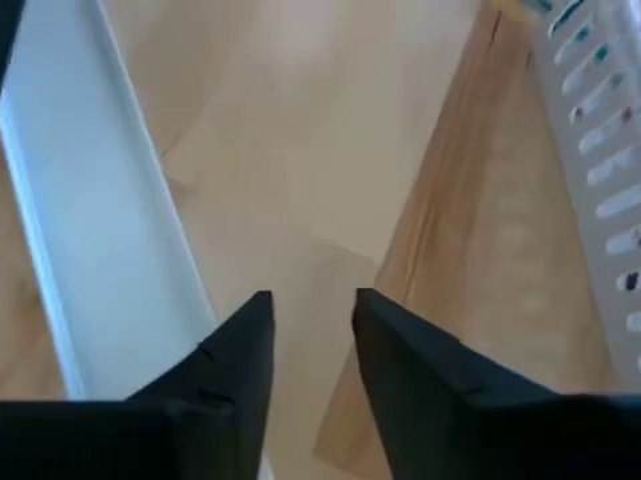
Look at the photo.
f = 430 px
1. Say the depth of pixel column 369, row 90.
Around 18.0 centimeters.
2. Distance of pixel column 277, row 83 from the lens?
Around 17.5 centimeters.
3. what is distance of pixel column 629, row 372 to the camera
Around 15.9 centimeters.
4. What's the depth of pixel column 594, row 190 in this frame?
Around 17.2 centimeters.
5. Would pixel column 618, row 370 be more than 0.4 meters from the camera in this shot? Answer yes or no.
No.
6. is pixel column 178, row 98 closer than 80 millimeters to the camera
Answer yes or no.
No.
